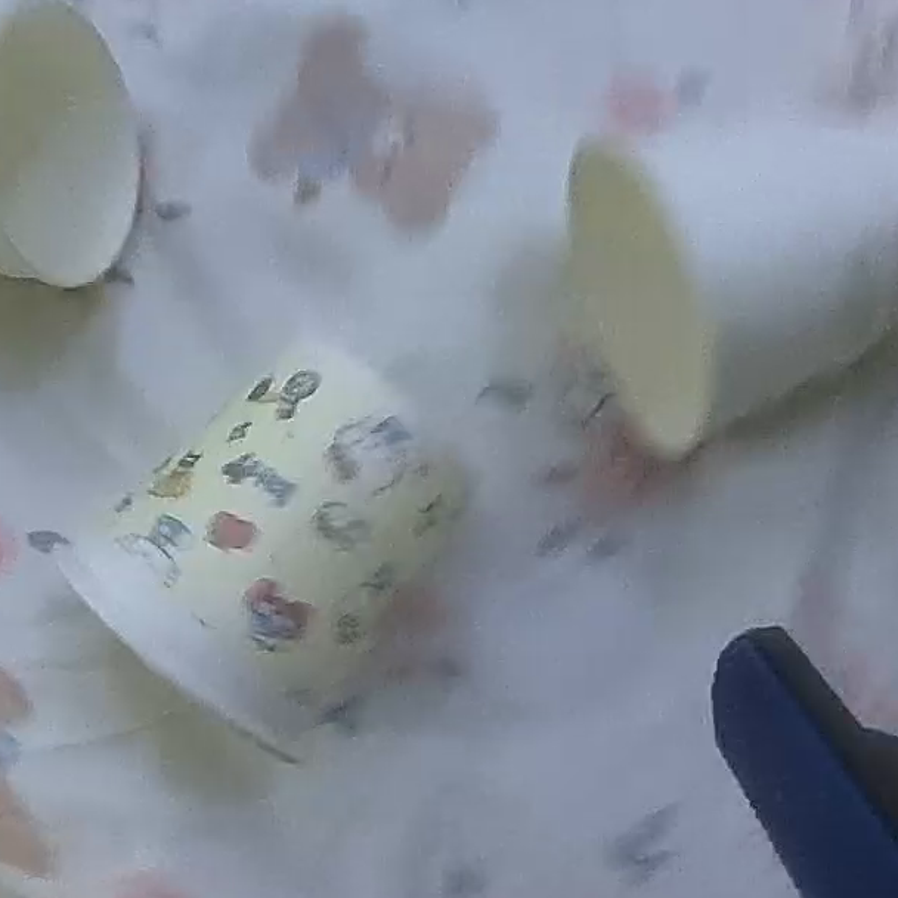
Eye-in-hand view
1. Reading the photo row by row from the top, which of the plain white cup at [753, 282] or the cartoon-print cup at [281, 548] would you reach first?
The plain white cup.
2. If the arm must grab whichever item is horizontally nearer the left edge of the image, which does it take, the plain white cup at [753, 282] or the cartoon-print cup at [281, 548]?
The cartoon-print cup.
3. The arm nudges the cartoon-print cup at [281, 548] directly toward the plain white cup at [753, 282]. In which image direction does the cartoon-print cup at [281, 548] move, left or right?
Right.
